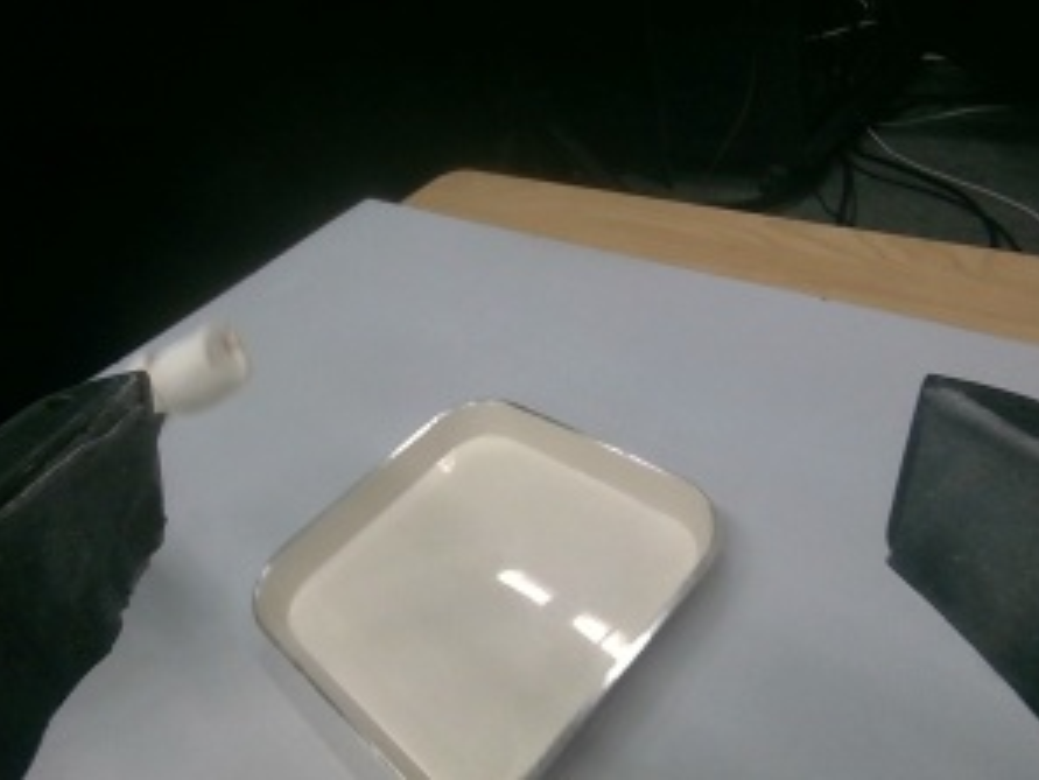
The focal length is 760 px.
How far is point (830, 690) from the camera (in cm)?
23.8
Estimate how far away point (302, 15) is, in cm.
120.3
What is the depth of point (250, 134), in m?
1.184
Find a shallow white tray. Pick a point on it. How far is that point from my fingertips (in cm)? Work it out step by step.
Where the fingertips would meet: at (506, 404), depth ≈ 11.2 cm
Shallow white tray: at (477, 589), depth ≈ 30.7 cm
Forward = object depth - fingertip depth = 30.7 - 11.2 = 19.5 cm
Right of the fingertips ≈ 0.4 cm
Down from the fingertips ≈ 8.6 cm
Straight-line distance = √(forward² + right² + down²) = √(19.5² + 0.4² + 8.6²) = 21.3 cm
